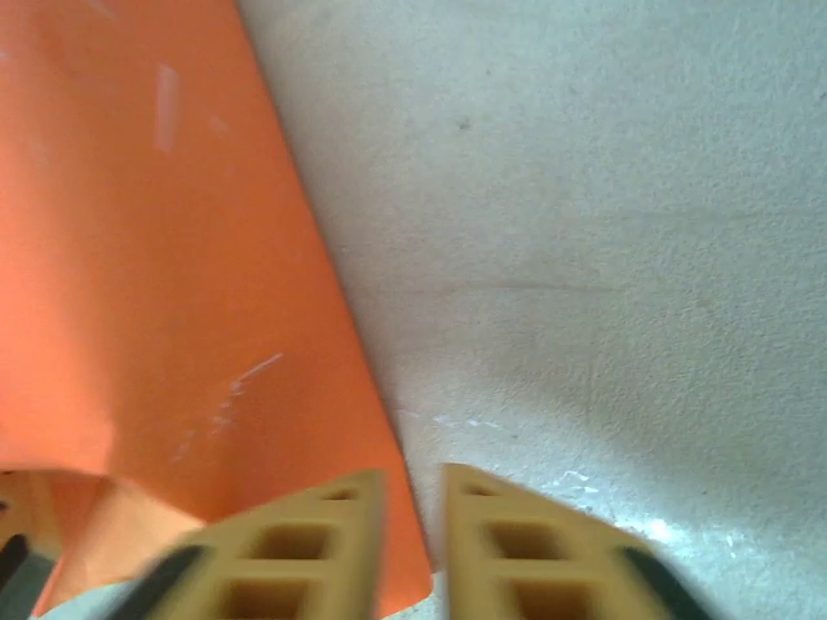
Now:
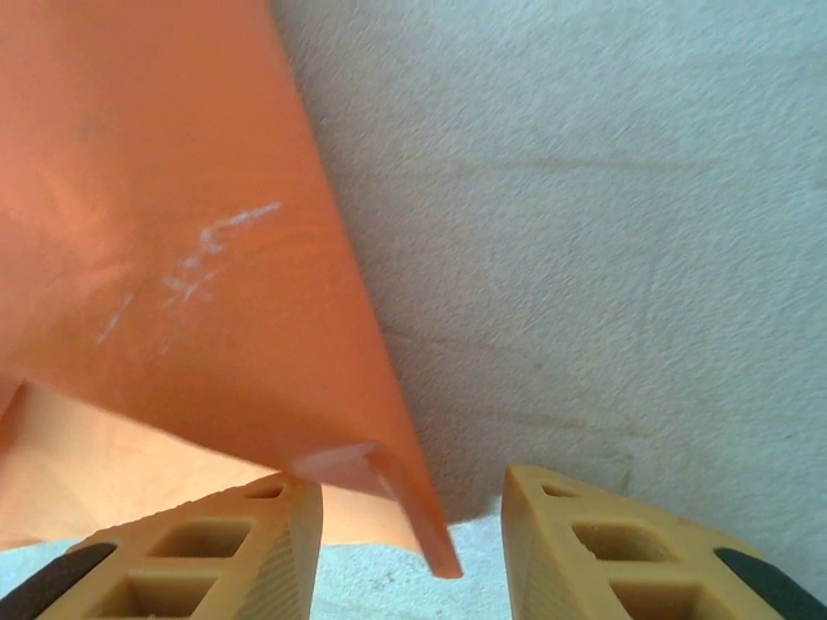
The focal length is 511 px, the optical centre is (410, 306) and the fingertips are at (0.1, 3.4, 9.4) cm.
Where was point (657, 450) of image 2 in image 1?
[609, 502]
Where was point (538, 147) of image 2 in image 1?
[501, 273]
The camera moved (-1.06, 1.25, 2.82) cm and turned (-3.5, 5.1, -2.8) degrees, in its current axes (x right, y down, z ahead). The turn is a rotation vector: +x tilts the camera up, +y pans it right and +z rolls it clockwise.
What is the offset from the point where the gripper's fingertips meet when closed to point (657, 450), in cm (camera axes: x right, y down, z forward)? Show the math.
Match in image 1: (609, 502)
Lens distortion: small
With the camera's turn undone = (609, 502) rotated by (3.5, -5.1, 2.8) degrees = (546, 470)
Parallax in x = 546 - 657 = -111 px
Pixels from centre = 546 - 410 = 136 px
Depth = (focal length * move right - pixels from centre * move ahead) / parallax = (511 * (-1.06) - 136 * 2.82) / (-111) = (-541.66 - 383.52) / (-111) = -925.18 / (-111) = 8.3 cm
Right of the camera = (x - centre x) * depth / focal length = (657 - 410) * 8.3 / 511 = 4.0 cm
Down from the camera = (y - centre y) * depth / focal length = (450 - 306) * 8.3 / 511 = 2.3 cm
From the fingertips = (right, down, depth) - fingertips = (4.0, 2.3, 8.3) - (0.1, 3.4, 9.4) = (3.9, -1.1, -1.1) cm
Between the fingers? maybe
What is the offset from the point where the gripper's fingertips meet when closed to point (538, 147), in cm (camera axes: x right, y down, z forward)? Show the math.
Match in image 1: (501, 273)
Lens distortion: small
With the camera's turn undone = (501, 273) rotated by (3.5, -5.1, 2.8) degrees = (457, 245)
Parallax in y = 245 - 147 = 98 px
Pixels from centre = 245 - 306 = -61 px
Depth = (focal length * move down - pixels from centre * move ahead) / parallax = (511 * 1.25 - (-61) * 2.82) / 98 = (638.75 - (-172.02)) / 98 = 810.77 / 98 = 8.3 cm
Right of the camera = (x - centre x) * depth / focal length = (538 - 410) * 8.3 / 511 = 2.1 cm
Down from the camera = (y - centre y) * depth / focal length = (147 - 306) * 8.3 / 511 = -2.6 cm
From the fingertips = (right, down, depth) - fingertips = (2.1, -2.6, 8.3) - (0.1, 3.4, 9.4) = (2.0, -6.0, -1.1) cm
Between the fingers? no
